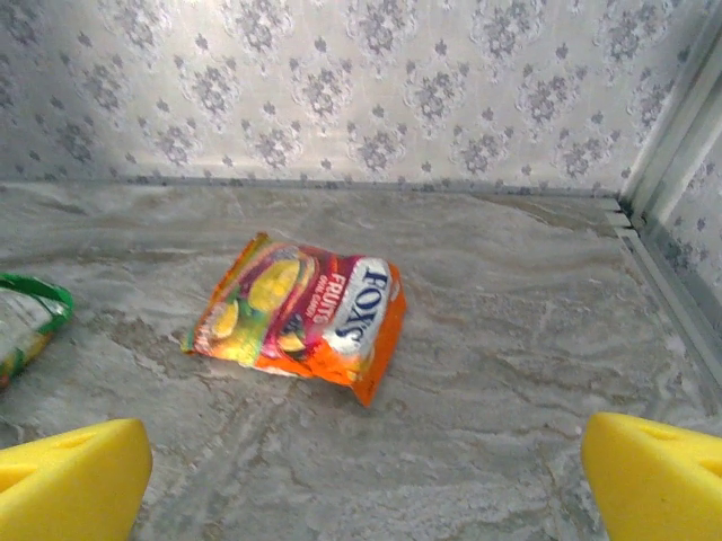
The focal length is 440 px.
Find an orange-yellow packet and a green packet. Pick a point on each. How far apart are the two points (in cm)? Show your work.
Orange-yellow packet: pixel (295, 310), depth ≈ 32.7 cm
Green packet: pixel (36, 307), depth ≈ 33.0 cm
Gap in the image plane ≈ 19.7 cm
Depth gap = 33.0 - 32.7 = 0.3 cm
Total distance = √(gap in the image plane² + depth gap²) = √(19.7² + 0.3²) = 19.7 cm
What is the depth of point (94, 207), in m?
0.470
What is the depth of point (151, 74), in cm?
44.8
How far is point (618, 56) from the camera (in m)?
0.421
